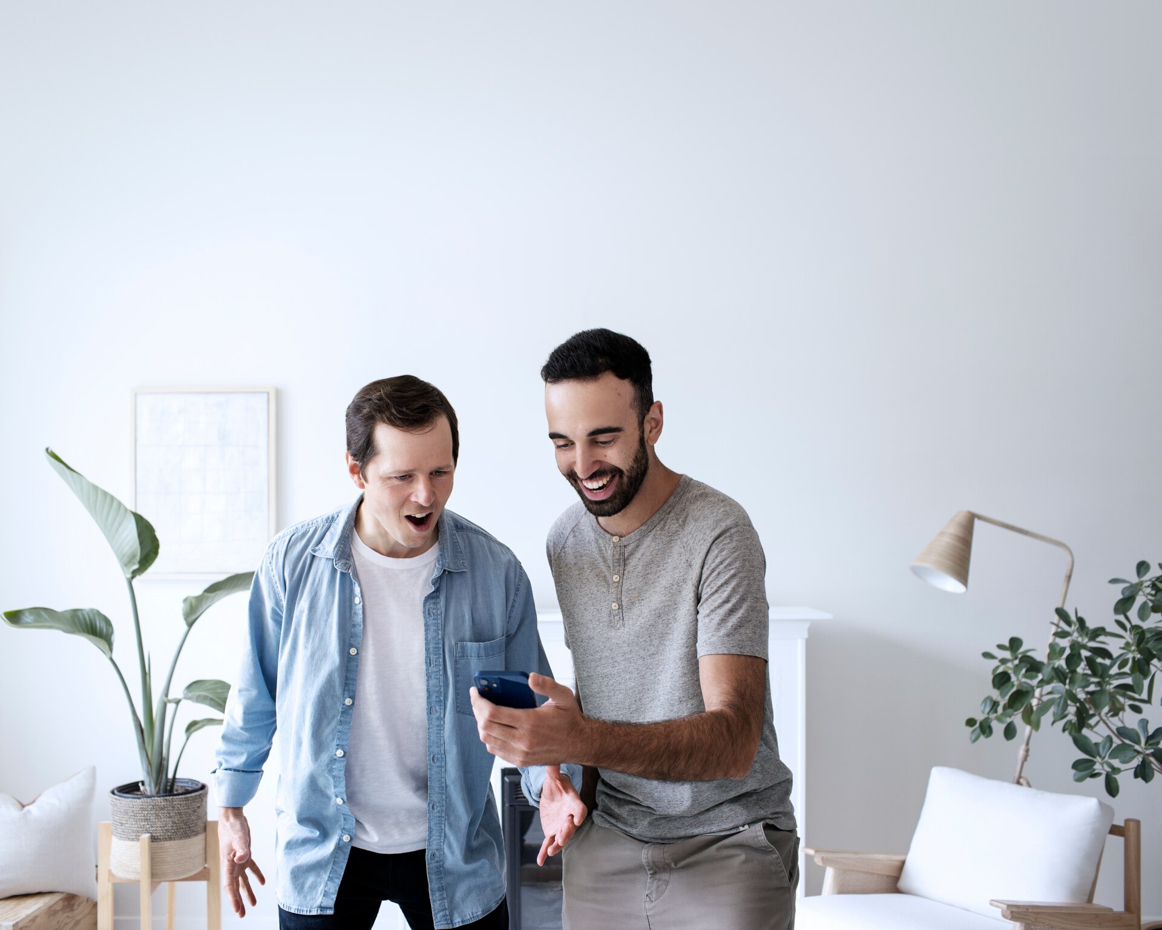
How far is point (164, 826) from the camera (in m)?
2.67
